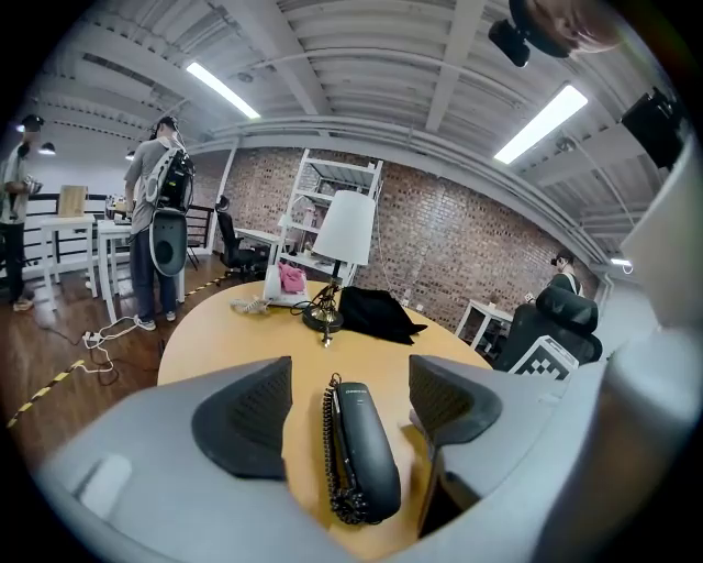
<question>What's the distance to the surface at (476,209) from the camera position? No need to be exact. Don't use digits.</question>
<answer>seven feet</answer>
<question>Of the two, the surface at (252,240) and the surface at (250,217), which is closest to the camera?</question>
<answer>the surface at (252,240)</answer>
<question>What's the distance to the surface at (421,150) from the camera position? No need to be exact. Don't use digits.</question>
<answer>six feet</answer>
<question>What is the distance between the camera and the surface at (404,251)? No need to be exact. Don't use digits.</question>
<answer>eight feet</answer>
